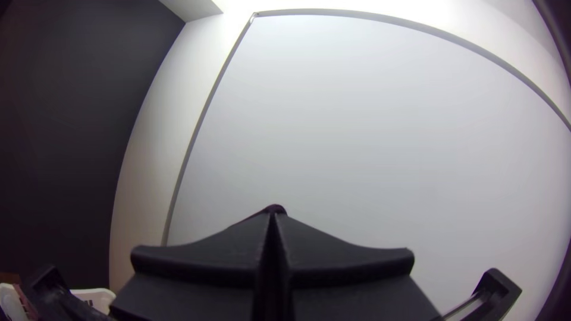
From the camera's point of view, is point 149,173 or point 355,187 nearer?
point 355,187

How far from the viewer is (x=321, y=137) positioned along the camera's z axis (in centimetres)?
51.3

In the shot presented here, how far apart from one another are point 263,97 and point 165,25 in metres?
0.844

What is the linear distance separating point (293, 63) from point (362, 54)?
0.740 ft

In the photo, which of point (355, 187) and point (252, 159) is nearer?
point (355, 187)

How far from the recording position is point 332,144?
49.6 centimetres

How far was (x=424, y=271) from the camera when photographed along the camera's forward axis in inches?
12.74

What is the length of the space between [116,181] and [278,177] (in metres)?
0.965

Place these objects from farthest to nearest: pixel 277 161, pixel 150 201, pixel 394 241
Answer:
pixel 150 201
pixel 277 161
pixel 394 241

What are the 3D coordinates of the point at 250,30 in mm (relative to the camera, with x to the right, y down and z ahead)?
(-89, -572, 736)

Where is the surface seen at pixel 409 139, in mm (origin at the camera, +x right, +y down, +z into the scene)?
(333, -59, 411)

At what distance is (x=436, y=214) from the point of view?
34.4cm

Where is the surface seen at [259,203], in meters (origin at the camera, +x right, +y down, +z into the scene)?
(-0.032, 0.103, 0.542)

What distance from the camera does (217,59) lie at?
749 millimetres

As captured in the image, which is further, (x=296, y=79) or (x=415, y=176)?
(x=296, y=79)

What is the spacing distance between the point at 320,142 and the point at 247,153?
0.213 meters

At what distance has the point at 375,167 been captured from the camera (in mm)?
435

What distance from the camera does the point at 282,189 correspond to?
1.718 ft

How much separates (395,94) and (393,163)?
0.635ft

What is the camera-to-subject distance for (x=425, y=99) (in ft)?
1.354

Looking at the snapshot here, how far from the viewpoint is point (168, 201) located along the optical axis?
69.5 cm

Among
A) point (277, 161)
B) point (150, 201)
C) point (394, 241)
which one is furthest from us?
point (150, 201)

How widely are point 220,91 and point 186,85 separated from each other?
216 mm
